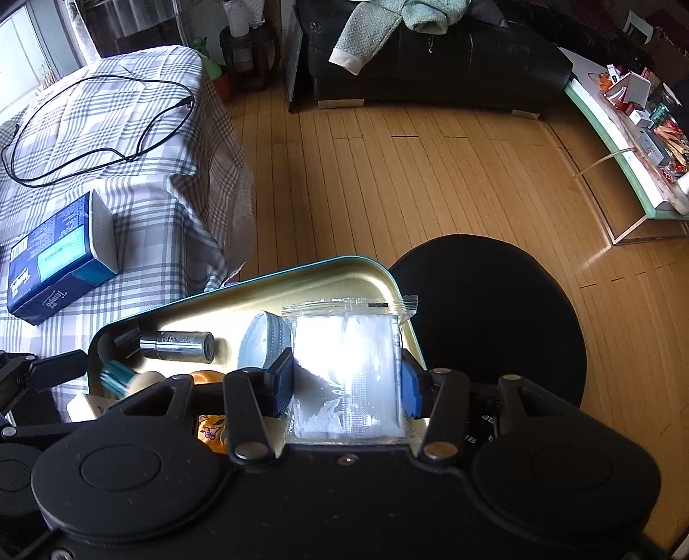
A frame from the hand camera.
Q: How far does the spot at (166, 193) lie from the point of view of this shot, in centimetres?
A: roughly 34.4 centimetres
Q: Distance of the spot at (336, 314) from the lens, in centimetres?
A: roughly 13.3 centimetres
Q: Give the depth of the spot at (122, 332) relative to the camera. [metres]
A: roughly 0.244 metres
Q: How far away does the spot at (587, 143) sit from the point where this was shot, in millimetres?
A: roughly 1060 millimetres
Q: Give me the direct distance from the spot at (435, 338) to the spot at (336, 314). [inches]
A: roughly 11.5 inches
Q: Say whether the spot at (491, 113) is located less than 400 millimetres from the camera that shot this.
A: nope
